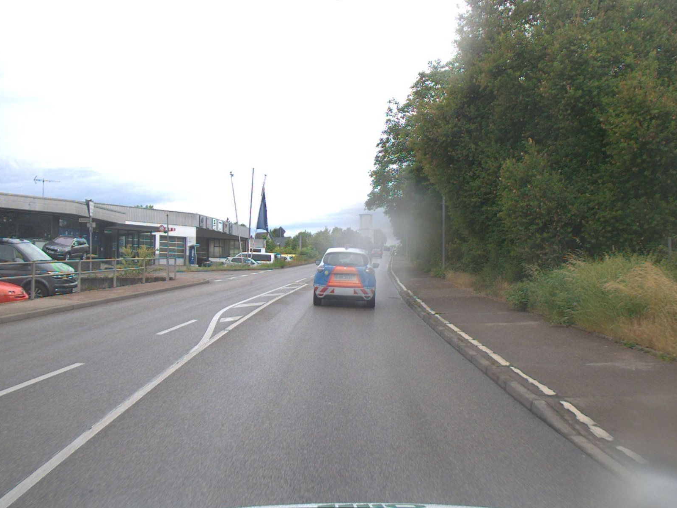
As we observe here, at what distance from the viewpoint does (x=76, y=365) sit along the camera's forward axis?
859 cm

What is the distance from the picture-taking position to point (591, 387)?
23.9 ft

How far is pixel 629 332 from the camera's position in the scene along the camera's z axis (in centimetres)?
1050

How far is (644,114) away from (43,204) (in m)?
45.6

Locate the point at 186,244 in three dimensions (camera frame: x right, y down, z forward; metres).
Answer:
(-16.75, -0.98, 75.14)

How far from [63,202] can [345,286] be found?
40749 millimetres

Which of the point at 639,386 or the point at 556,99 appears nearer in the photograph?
the point at 639,386

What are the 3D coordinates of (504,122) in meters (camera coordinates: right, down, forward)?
(5.20, -3.92, 21.47)

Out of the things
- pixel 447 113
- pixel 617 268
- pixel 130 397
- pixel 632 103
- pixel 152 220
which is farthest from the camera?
pixel 152 220

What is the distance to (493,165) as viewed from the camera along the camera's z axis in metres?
20.7

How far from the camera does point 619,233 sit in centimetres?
1729

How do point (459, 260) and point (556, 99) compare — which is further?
point (459, 260)

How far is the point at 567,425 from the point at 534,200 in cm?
1256

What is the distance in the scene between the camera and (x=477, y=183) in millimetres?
21032

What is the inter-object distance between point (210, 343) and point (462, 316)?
251 inches

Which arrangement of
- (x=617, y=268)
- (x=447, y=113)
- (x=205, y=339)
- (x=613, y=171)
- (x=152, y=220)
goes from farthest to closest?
(x=152, y=220)
(x=447, y=113)
(x=613, y=171)
(x=617, y=268)
(x=205, y=339)

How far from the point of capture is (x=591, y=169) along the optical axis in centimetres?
1854

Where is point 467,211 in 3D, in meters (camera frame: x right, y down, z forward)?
(4.66, -1.47, 24.67)

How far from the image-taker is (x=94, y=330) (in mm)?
12077

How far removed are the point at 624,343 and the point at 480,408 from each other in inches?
178

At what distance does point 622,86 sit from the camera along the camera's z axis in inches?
650

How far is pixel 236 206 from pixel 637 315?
42339 millimetres

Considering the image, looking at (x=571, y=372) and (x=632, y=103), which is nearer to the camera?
(x=571, y=372)
